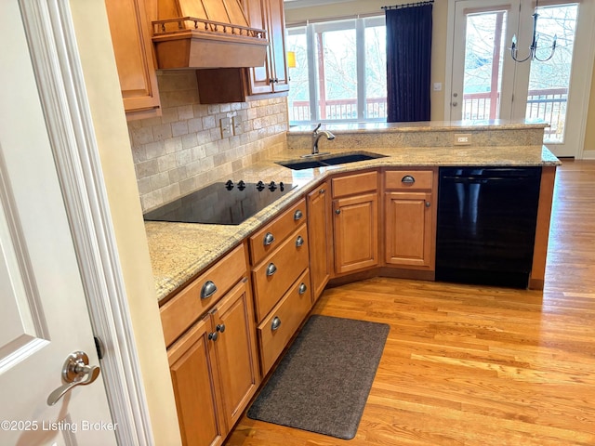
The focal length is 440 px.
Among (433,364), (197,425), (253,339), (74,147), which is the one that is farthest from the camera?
(433,364)

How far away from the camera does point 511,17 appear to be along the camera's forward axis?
614 cm

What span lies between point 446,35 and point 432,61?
1.28ft

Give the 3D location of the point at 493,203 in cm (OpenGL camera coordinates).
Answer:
(126, 12, -284)

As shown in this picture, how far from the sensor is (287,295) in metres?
2.27

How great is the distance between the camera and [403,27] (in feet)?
21.4

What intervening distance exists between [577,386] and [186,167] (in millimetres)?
2198

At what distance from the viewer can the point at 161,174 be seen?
220 cm

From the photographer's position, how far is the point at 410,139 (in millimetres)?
3465

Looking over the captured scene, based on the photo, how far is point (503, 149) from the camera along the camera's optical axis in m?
3.20

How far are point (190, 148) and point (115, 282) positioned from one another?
1.53 metres

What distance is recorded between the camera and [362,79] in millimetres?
7156

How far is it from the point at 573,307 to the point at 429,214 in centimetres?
103

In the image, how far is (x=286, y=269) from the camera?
2.23 metres

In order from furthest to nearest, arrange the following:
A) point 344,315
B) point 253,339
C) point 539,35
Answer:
point 539,35
point 344,315
point 253,339

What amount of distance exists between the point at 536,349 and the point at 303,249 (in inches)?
52.9

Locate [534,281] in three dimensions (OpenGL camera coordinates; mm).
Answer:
(1585, -389, -2957)

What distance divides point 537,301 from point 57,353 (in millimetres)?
2803

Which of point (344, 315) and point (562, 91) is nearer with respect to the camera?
point (344, 315)

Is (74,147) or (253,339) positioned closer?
(74,147)

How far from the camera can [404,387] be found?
210 centimetres

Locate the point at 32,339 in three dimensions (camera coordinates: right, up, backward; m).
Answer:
(-0.51, -0.22, -0.85)

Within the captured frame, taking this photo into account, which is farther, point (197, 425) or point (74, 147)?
point (197, 425)
